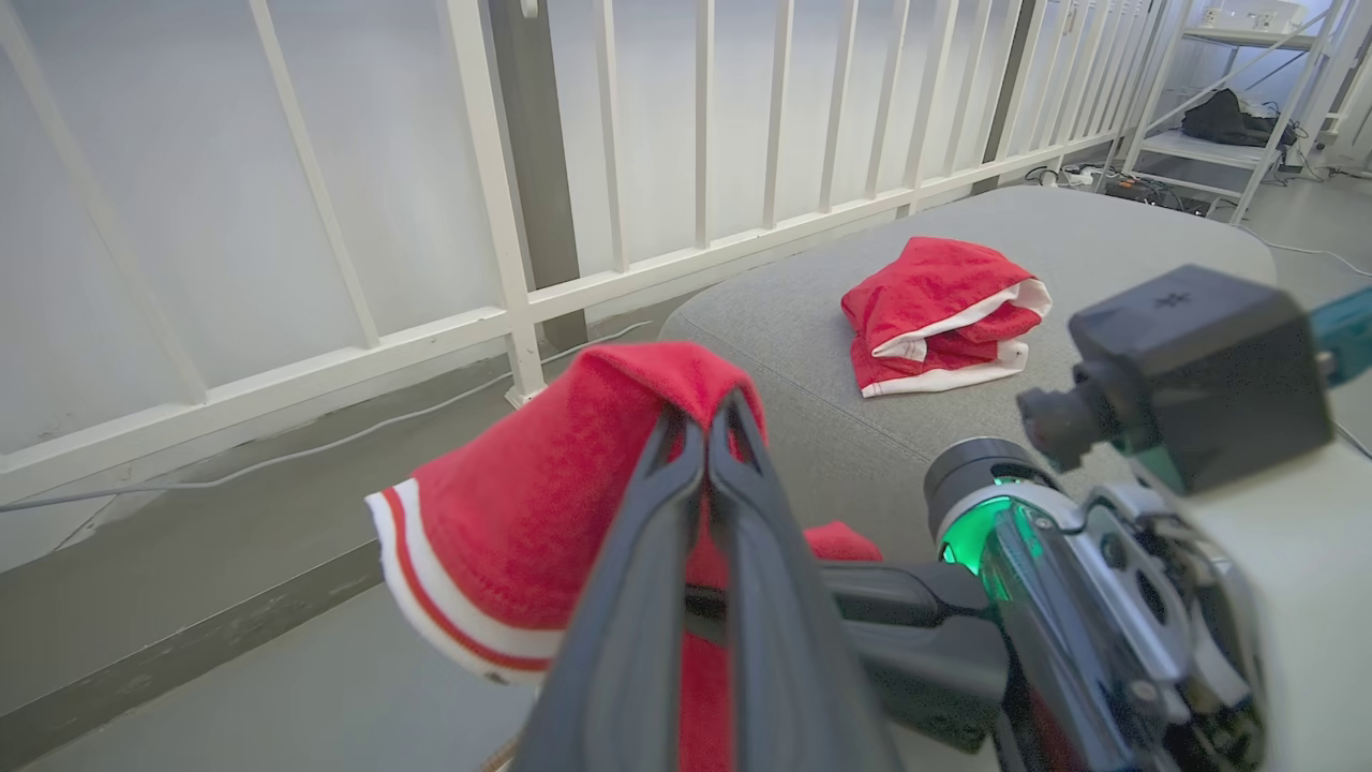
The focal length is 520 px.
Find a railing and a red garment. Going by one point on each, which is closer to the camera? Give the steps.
Railing: pixel (1074, 84), depth: about 184.6 cm
Red garment: pixel (940, 312), depth: about 46.7 cm
Depths: 46.7 < 184.6
Answer: red garment
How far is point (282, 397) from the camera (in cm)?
63.3
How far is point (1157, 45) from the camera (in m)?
2.207
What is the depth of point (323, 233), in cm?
61.5
